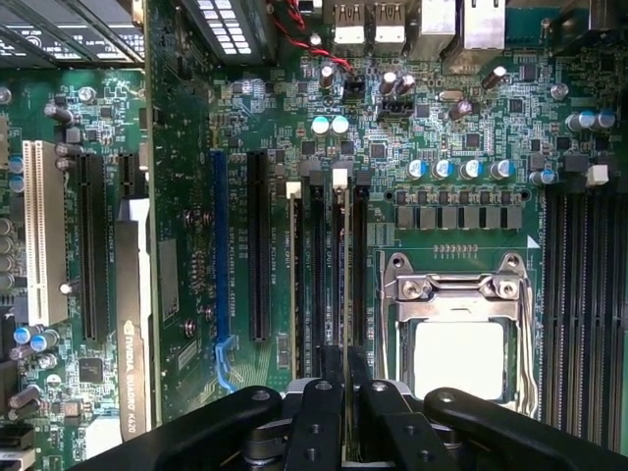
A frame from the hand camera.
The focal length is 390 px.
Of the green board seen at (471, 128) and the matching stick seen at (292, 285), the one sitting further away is the green board.
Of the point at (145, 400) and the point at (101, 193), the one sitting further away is the point at (101, 193).
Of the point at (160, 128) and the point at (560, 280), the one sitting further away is the point at (560, 280).
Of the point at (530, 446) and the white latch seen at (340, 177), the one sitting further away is the white latch seen at (340, 177).
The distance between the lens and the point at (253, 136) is 18.7 centimeters.
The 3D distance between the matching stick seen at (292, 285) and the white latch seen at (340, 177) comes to 5.1 centimeters.
